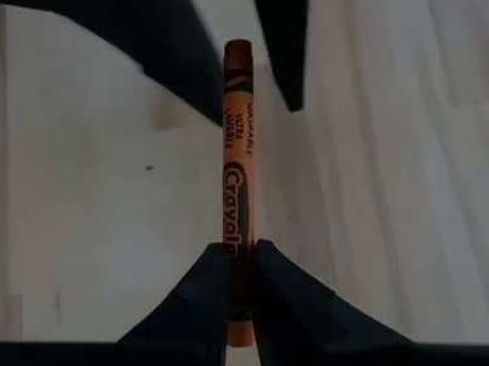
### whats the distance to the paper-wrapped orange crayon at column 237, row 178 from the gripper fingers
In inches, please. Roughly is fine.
1 inch

